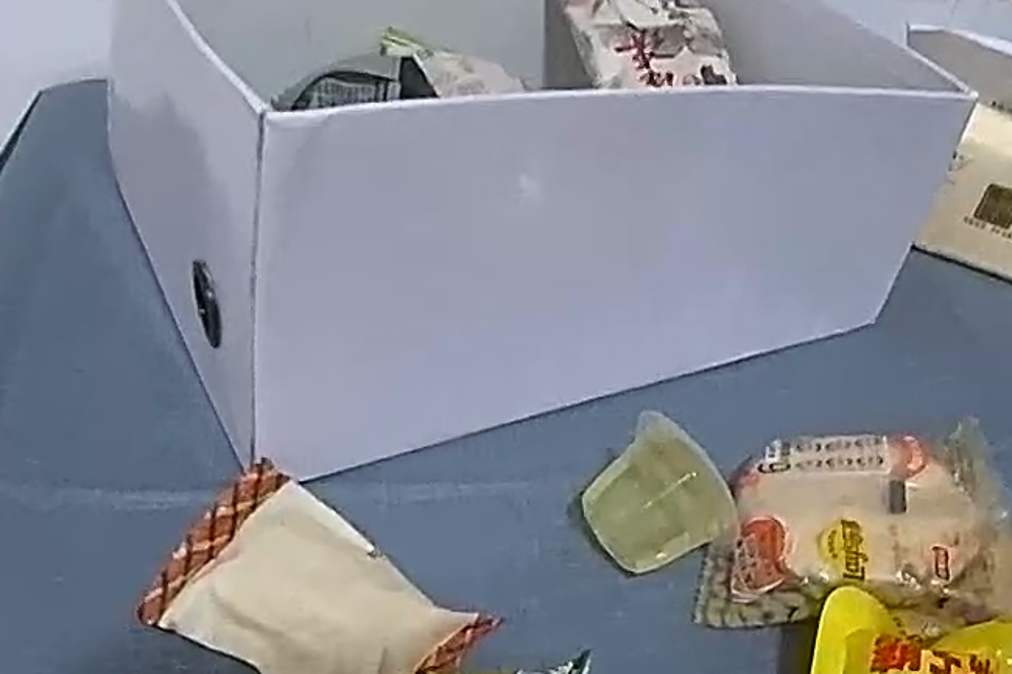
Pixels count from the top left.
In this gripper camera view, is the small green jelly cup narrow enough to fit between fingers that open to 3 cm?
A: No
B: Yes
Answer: A: No
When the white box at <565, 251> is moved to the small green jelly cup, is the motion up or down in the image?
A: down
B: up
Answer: A: down
